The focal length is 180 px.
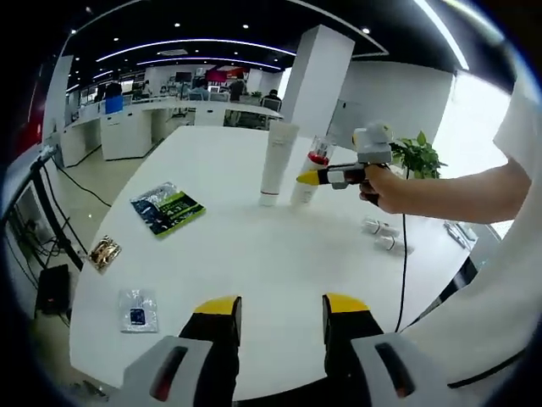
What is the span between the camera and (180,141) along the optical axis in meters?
0.64

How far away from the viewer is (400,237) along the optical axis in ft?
1.43

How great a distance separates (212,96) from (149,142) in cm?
166.3

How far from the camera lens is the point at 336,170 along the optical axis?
0.971 ft

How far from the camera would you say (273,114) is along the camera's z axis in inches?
88.48

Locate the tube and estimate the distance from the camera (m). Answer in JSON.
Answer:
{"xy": [279, 162], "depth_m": 0.343}

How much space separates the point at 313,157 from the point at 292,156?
1.419ft

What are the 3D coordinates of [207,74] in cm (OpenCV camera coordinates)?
(-193.0, -379.9, 344.1)

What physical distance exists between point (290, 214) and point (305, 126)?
2672mm

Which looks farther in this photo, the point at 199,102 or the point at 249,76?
the point at 249,76

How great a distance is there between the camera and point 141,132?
1715mm

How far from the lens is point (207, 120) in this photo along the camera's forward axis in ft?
6.31

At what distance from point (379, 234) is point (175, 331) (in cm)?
47.3

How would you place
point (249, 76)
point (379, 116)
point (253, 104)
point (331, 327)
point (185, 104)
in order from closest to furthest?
point (331, 327) < point (185, 104) < point (379, 116) < point (253, 104) < point (249, 76)

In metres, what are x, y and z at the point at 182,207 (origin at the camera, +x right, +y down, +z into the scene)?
(-0.196, -0.015, 0.325)

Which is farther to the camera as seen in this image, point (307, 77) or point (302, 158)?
point (307, 77)

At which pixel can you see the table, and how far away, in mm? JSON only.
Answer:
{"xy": [254, 254], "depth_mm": 285}

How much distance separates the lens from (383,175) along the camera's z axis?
0.25 meters

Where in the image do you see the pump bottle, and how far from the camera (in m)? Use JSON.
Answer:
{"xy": [309, 166], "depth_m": 0.339}

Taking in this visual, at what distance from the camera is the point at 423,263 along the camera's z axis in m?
0.37
